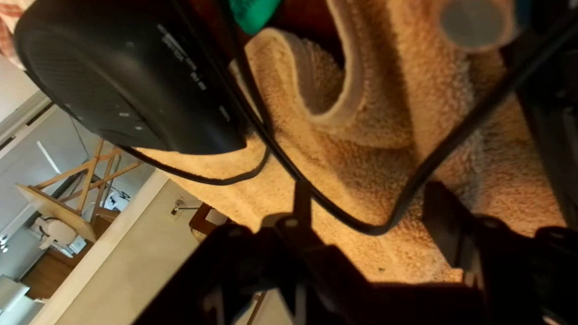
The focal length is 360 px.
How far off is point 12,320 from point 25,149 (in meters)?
2.195

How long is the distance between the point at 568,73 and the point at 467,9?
0.142 feet

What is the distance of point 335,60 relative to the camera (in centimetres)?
15.0

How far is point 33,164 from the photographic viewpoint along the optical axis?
2599 millimetres

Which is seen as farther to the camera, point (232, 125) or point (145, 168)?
point (145, 168)

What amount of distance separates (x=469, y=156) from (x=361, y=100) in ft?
0.159

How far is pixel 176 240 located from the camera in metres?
2.298

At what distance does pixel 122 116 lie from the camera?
0.193m

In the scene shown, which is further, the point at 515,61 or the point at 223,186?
the point at 223,186

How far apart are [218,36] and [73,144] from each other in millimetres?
3200

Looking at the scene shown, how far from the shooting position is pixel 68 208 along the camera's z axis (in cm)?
187.0

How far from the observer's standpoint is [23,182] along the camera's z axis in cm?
264.4

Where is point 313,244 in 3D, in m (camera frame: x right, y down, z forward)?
(0.008, 0.025, 0.111)

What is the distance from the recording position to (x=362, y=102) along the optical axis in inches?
4.63

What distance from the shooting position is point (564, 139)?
0.121 meters

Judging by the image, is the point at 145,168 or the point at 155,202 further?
the point at 145,168

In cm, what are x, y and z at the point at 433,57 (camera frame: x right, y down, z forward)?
(4.1, -3.0, 10.2)

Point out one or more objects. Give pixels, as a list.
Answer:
- tan towel (382, 255)
- thin black cable (347, 220)
